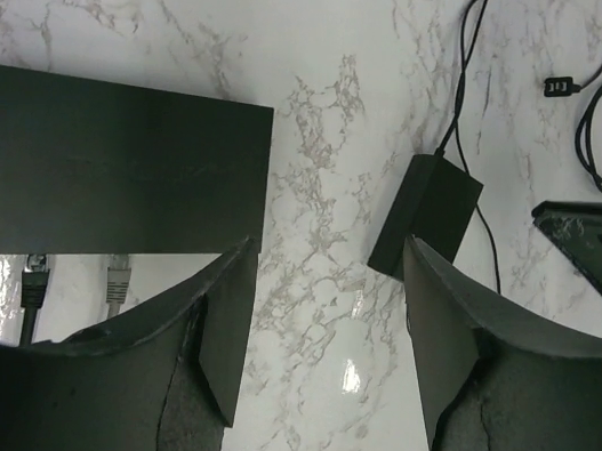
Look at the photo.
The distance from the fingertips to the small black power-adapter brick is twenty-three centimetres.
